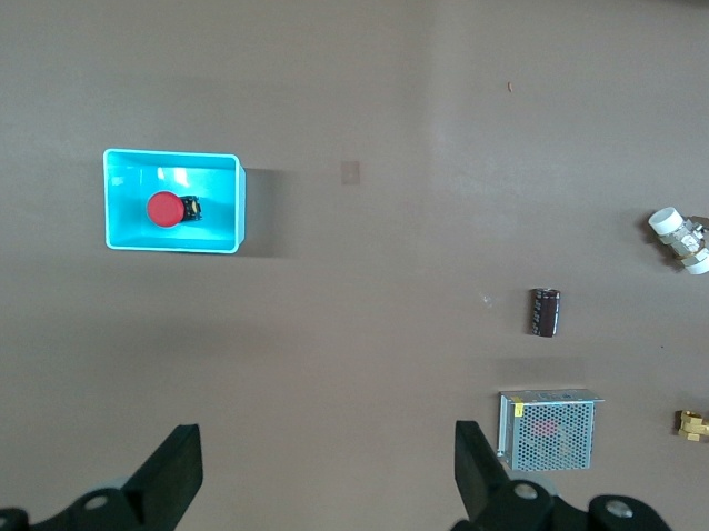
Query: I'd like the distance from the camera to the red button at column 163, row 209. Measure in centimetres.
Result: Roughly 46cm
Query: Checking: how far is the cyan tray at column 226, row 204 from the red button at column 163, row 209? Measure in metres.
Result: Roughly 0.09m
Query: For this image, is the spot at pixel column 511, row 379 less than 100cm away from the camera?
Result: Yes
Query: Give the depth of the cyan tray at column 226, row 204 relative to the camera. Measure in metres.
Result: Roughly 0.54m
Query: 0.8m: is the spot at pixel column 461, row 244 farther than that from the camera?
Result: No
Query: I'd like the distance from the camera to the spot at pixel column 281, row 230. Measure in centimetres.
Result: Roughly 55cm
